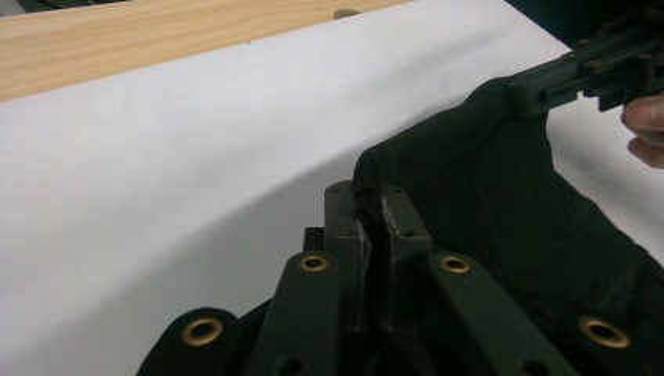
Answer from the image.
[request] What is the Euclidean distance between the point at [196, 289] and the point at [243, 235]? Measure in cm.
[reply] 3.2 centimeters
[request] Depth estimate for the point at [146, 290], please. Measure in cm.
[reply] 13.7 centimeters
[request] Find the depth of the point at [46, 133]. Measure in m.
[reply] 0.162 meters
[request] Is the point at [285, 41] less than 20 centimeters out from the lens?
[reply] no
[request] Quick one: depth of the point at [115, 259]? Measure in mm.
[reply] 140 millimeters
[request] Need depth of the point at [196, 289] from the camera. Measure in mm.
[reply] 143 millimeters
